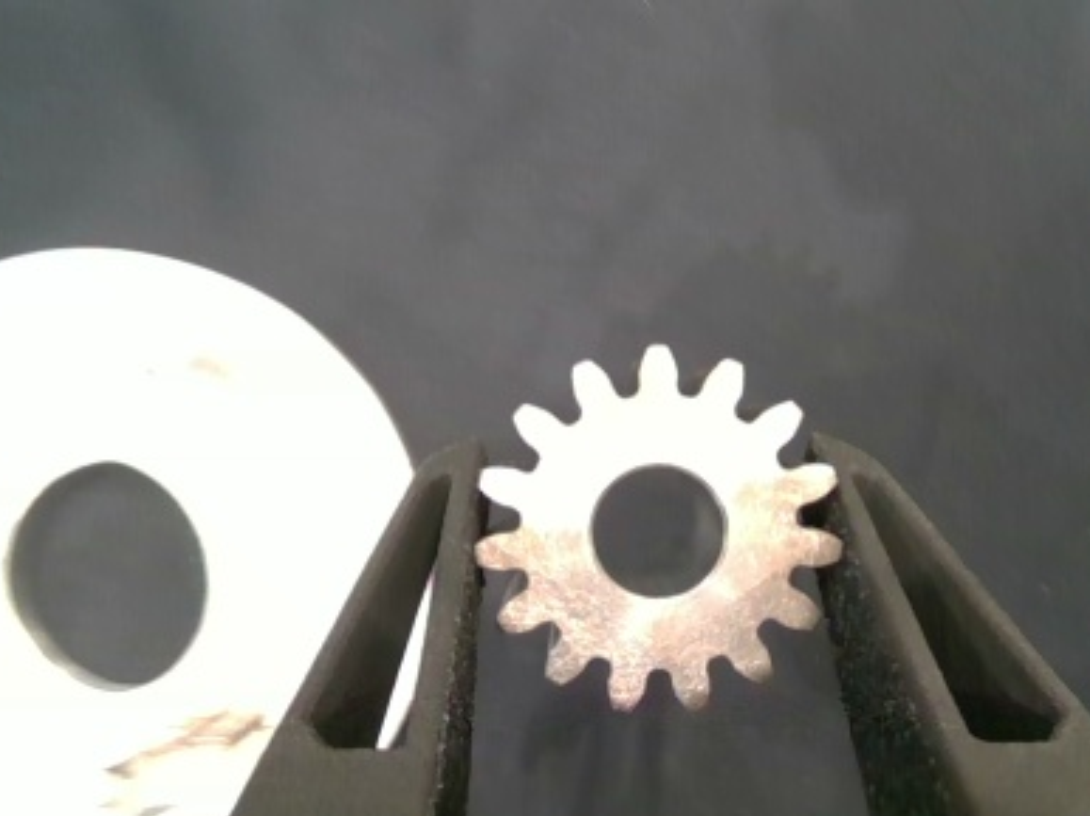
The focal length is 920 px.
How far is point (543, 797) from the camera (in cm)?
20.2
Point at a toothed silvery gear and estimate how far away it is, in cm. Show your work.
Position in the image: (662, 427)
Endpoints: (659, 345), (659, 667)
Size in the image = 667 - 345 = 322 px
Actual size ≈ 3.6 cm
Distance = focal length * actual size / size in the image = 920 * 3.6 / 322 = 10.3 cm
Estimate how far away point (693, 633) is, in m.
0.10
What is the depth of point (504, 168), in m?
0.19
